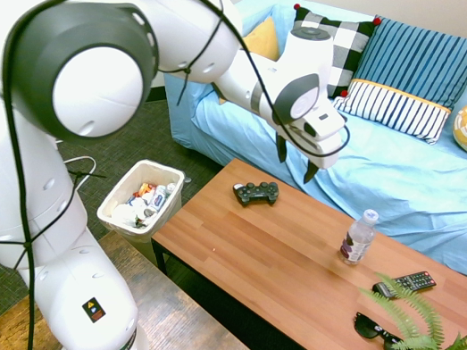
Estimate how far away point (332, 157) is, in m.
0.68
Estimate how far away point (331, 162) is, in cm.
69.2
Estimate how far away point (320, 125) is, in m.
0.65
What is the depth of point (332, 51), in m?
0.59
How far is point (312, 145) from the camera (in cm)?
70.2
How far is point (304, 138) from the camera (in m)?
0.72
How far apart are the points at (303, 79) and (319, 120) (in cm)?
11.9
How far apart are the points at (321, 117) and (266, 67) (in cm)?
15.6
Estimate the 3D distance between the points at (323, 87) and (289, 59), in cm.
10.5
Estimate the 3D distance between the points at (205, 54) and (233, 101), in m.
0.27
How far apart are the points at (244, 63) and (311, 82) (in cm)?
11.9
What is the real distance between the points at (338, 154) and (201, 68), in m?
0.41
